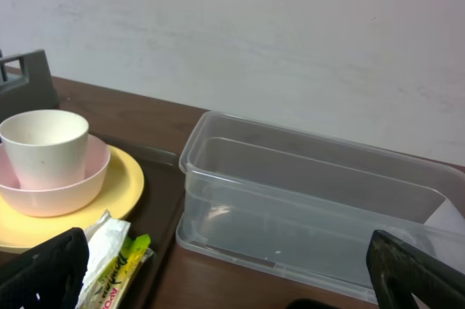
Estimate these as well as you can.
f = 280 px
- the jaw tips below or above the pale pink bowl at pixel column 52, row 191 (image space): below
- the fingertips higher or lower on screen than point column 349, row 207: lower
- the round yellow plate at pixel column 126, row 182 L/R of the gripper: left
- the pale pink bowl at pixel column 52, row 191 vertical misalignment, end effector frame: down: 7 centimeters
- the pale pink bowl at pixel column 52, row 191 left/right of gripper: left
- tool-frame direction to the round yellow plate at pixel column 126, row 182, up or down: down
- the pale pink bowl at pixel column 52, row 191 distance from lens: 26 centimeters
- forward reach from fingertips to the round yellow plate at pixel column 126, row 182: 23 centimeters
